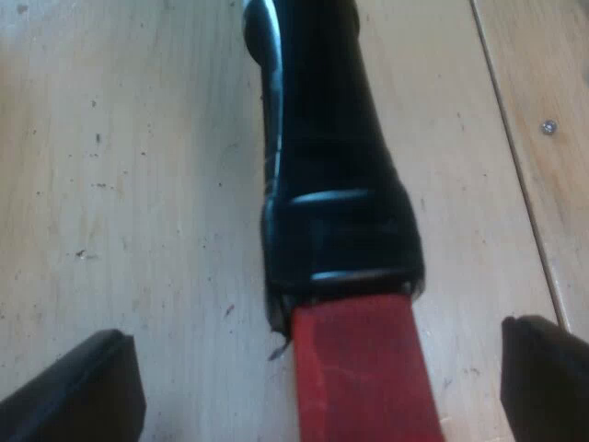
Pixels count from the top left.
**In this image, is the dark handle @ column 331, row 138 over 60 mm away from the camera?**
yes

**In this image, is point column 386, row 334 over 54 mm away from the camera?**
yes

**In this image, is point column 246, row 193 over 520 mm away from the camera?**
no

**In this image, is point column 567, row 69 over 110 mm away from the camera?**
yes

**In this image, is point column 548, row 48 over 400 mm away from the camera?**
no

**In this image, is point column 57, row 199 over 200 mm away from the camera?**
yes

